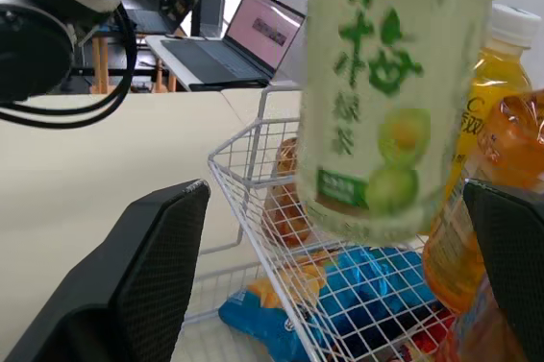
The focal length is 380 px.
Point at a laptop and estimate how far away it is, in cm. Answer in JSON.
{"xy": [246, 59], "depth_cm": 121.4}
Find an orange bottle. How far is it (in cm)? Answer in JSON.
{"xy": [541, 131], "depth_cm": 15.5}
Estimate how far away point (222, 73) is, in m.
1.093
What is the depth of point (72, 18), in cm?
23.7
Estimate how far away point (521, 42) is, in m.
0.212
